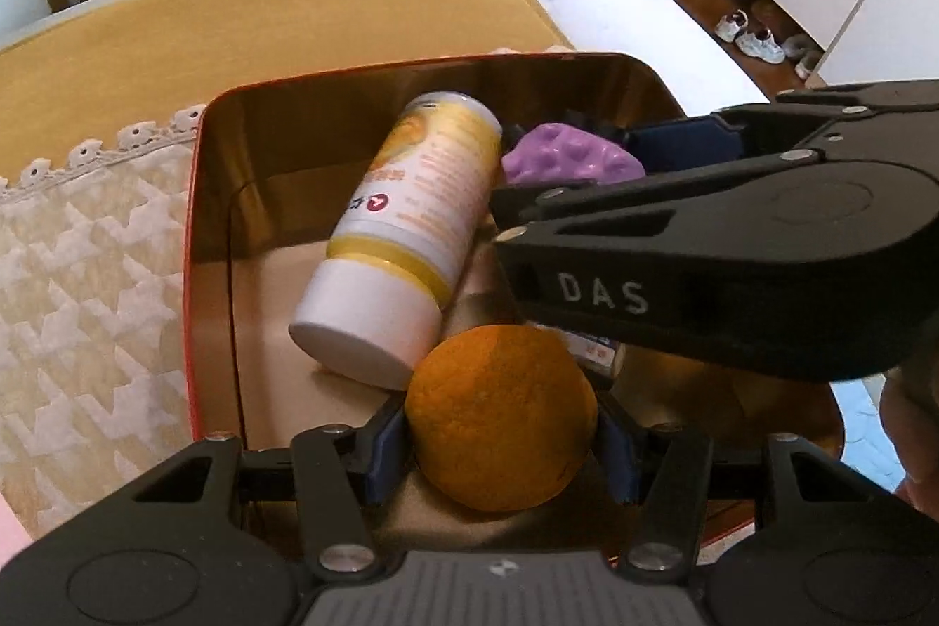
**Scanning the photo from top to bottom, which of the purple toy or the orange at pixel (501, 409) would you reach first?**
the purple toy

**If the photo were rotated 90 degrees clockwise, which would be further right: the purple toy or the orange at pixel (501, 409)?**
the purple toy

